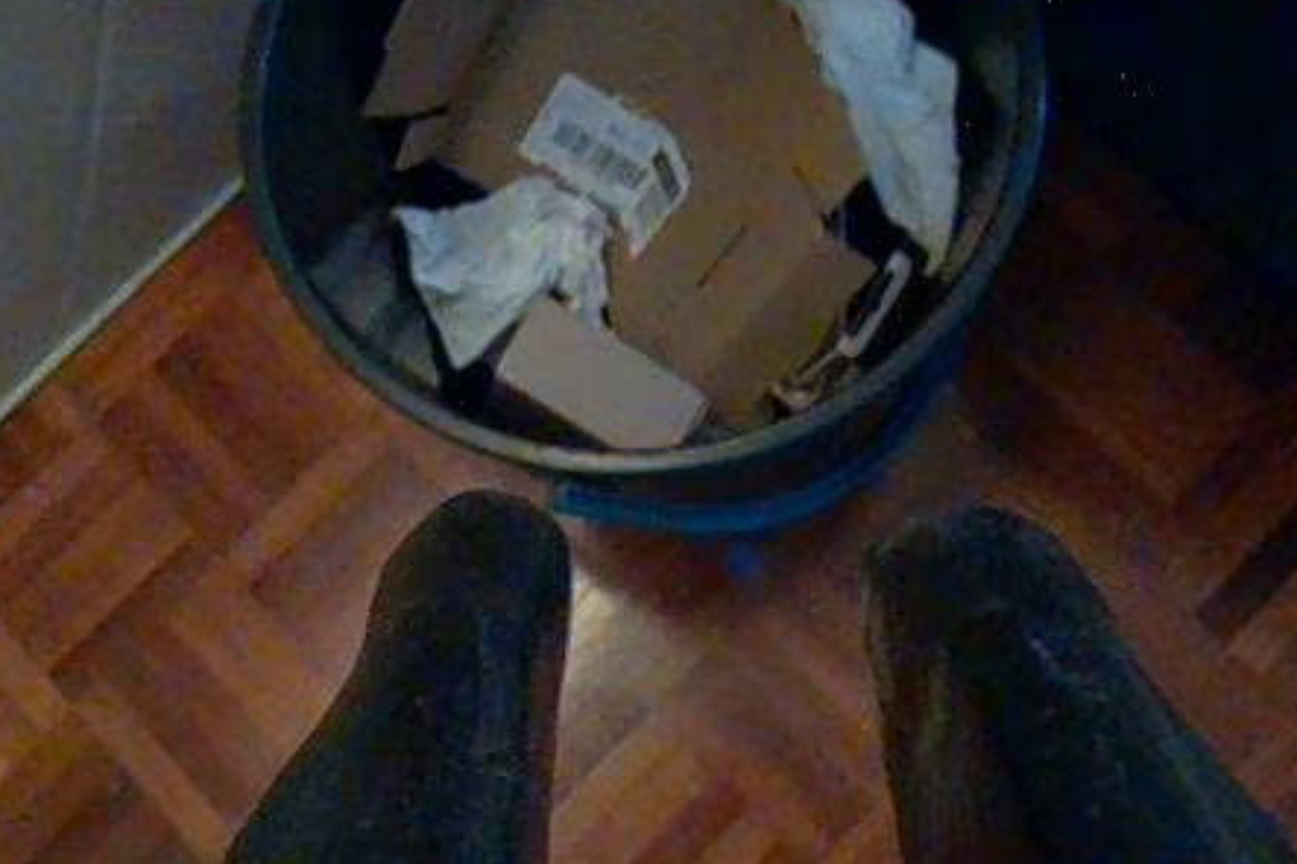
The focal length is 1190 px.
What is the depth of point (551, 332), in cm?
44.8
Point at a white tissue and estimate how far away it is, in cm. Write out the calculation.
Position in the image: (894, 83)
Edge pixels: (824, 69), (912, 23)
Span in the image = √((912 - 824)² + (69 - 23)²) = 99 px
Real span ≈ 3.5 cm
Distance = focal length · real span / span in the image = 1190 · 3.5 / 99 = 42.1 cm
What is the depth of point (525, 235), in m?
0.540
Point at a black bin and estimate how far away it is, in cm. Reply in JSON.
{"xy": [320, 174], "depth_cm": 45.4}
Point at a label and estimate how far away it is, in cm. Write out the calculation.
Position in the image: (607, 150)
Edge pixels: (548, 102), (671, 211)
Span in the image = √((671 - 548)² + (211 - 102)²) = 164 px
Real span ≈ 7.2 cm
Distance = focal length · real span / span in the image = 1190 · 7.2 / 164 = 52.2 cm
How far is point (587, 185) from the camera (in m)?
0.538
